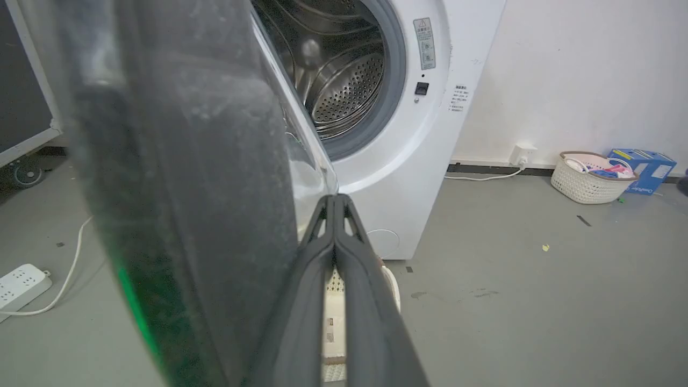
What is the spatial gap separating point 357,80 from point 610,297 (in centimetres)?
96.0

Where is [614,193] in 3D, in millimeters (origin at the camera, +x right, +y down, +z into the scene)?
(1195, 21, 1056)

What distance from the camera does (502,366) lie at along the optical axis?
0.537 m

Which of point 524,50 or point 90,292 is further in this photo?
point 524,50

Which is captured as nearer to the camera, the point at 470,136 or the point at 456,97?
the point at 456,97

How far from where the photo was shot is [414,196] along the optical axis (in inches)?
23.38

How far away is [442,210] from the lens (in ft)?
3.184

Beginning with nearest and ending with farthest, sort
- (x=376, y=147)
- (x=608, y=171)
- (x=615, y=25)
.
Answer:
1. (x=376, y=147)
2. (x=615, y=25)
3. (x=608, y=171)

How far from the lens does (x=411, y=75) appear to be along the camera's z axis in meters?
0.464

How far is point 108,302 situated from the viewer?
576 mm

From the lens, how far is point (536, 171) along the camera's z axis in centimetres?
124.0

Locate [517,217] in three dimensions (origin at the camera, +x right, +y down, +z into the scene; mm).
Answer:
(686, 111, 969)

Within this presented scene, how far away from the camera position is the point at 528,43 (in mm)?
913

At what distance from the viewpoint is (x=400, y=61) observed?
0.447m

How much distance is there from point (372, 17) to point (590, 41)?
1.073 metres

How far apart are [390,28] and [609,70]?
118.8cm

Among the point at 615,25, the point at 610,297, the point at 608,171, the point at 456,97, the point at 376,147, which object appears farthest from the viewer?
the point at 608,171

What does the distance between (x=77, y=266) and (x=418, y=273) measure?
0.891 m

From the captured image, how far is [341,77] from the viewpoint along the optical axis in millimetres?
764

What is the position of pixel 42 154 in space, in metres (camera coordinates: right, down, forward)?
(-1.223, -0.141, 1.035)

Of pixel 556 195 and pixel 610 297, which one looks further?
pixel 556 195

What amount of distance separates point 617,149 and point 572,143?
0.288 meters

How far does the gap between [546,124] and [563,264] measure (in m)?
0.642
